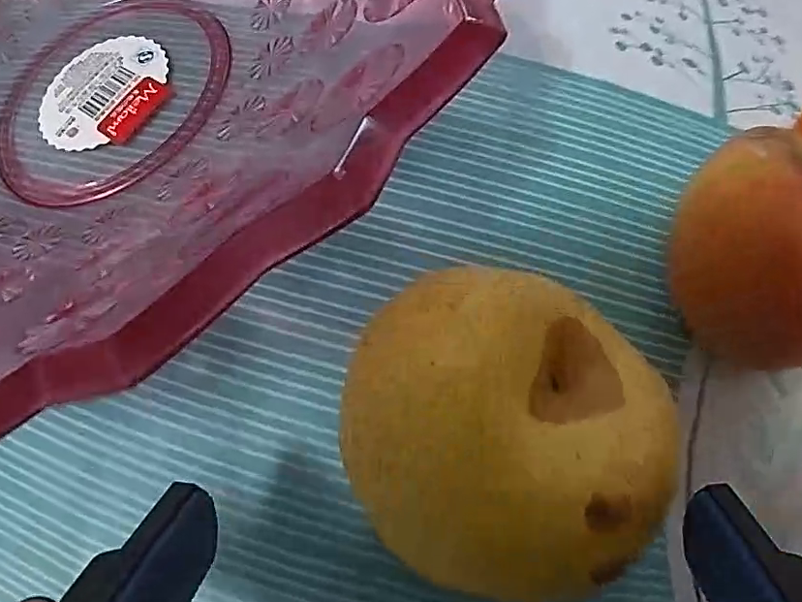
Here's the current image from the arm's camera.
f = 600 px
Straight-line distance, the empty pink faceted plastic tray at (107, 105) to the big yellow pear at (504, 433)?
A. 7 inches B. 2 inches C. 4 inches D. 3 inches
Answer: A
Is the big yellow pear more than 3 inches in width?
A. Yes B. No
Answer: B
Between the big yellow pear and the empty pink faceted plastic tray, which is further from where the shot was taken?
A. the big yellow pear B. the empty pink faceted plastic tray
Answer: B
